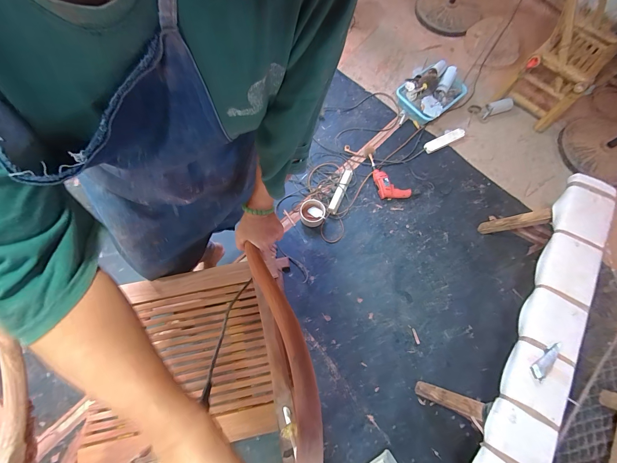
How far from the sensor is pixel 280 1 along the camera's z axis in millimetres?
192

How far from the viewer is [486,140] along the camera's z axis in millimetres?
1595

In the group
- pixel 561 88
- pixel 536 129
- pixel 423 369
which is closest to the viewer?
pixel 423 369

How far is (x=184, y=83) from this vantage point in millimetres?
225

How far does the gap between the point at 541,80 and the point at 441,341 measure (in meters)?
1.510

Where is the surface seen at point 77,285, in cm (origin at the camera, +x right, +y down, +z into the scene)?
(-21.4, 5.0, 25.9)

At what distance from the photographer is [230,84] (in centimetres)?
24.0

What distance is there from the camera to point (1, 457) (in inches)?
20.62

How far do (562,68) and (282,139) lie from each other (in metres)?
1.865

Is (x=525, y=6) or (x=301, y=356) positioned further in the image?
(x=525, y=6)

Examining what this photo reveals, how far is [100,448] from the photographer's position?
0.683 metres

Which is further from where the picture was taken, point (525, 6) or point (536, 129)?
point (525, 6)

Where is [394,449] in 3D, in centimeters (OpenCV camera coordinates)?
(34.0, 85.7, 109.5)

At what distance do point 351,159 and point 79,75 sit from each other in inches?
56.62

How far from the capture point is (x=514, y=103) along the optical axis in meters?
1.655

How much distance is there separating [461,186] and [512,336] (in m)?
0.763

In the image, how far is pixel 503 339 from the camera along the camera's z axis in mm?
1180

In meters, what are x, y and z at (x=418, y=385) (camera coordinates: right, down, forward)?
(0.449, 0.629, 1.138)

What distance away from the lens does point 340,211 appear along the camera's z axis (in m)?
1.426

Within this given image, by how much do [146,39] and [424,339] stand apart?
1345 mm

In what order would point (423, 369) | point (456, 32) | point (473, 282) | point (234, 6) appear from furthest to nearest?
1. point (456, 32)
2. point (473, 282)
3. point (423, 369)
4. point (234, 6)

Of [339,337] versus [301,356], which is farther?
[339,337]

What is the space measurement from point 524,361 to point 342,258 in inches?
29.30
